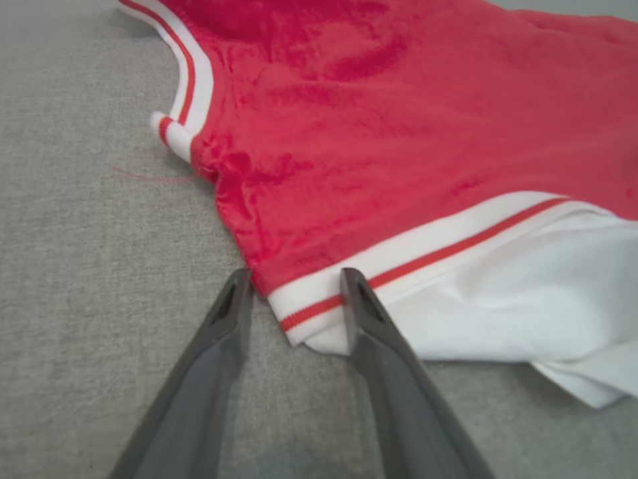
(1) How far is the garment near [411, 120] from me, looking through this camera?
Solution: 15.4 cm
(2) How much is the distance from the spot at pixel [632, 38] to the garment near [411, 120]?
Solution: 21.9 cm
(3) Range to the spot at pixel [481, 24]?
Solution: 20.0 cm
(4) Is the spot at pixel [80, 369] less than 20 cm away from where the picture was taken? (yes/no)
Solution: yes
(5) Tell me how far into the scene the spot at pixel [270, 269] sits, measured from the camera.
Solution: 10.4 cm
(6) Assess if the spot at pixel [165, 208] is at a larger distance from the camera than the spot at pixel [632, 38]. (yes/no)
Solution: no
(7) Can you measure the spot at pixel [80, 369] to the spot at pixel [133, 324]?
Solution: 1.7 cm
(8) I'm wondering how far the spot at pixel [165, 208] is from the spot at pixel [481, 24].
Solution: 21.1 cm
